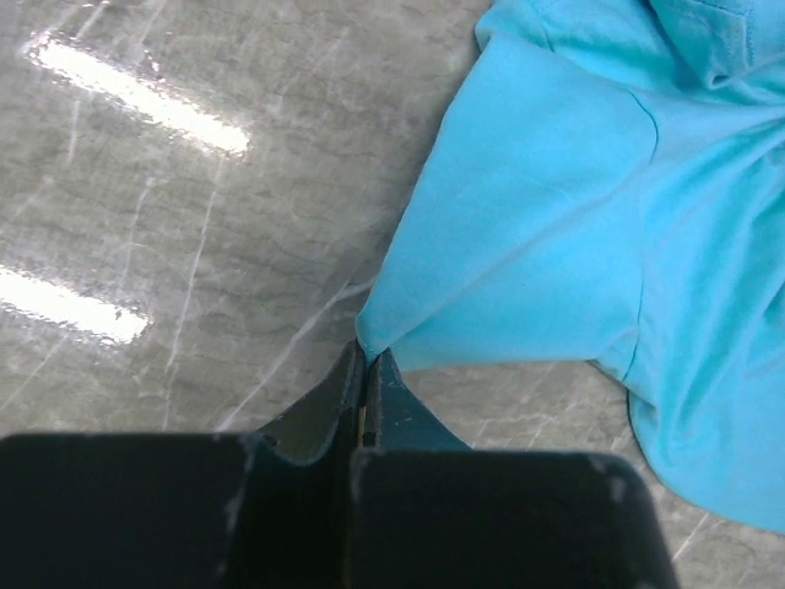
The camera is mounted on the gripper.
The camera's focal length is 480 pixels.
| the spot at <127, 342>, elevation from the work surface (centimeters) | 0.0 |
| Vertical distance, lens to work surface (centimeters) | 19.2 |
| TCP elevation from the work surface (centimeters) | 5.5 |
